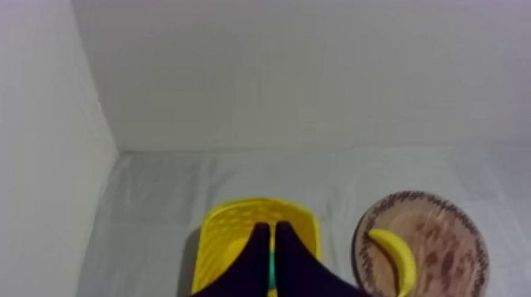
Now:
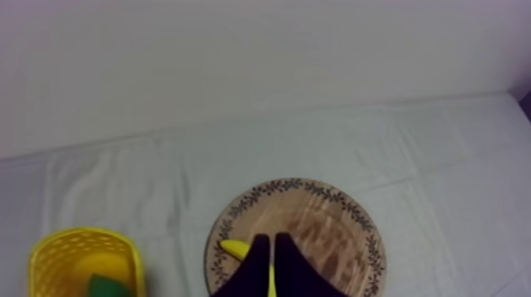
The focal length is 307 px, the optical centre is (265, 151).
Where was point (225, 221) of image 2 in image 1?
[370, 217]
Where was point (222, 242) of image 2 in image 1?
[370, 231]
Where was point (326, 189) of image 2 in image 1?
[443, 202]
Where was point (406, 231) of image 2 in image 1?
[504, 237]
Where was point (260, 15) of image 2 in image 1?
[401, 58]
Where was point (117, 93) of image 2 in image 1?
[286, 107]
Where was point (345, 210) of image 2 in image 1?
[457, 218]
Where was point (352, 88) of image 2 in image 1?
[457, 127]
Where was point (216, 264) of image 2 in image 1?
[363, 250]
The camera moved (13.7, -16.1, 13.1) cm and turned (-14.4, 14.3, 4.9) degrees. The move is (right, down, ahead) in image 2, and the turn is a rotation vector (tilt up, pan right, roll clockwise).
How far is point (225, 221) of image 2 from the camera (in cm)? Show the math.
Match in image 1: (370, 217)
Lens distortion: too large to triangulate
Estimated depth ≈ 54.4 cm
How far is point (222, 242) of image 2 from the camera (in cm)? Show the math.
Match in image 1: (370, 231)
Lens distortion: too large to triangulate
Estimated depth ≈ 51.3 cm
